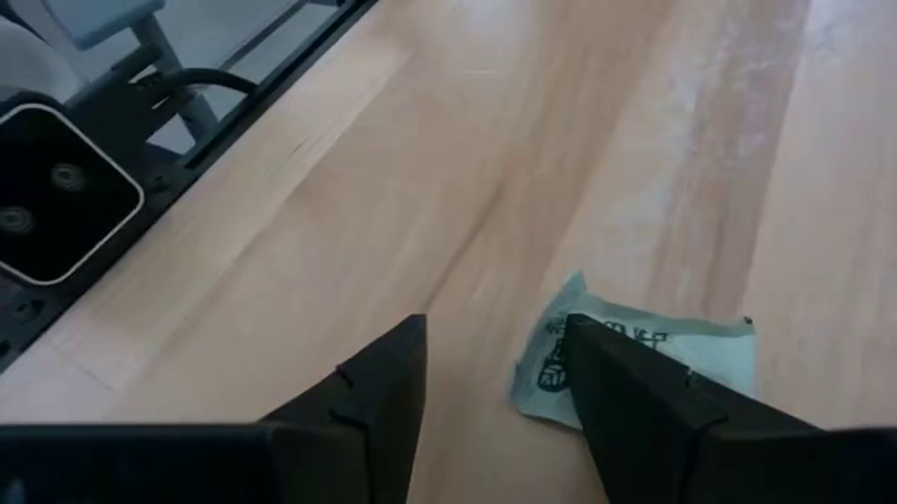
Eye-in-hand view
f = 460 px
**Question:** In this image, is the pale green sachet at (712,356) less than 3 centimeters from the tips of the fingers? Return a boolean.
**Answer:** False

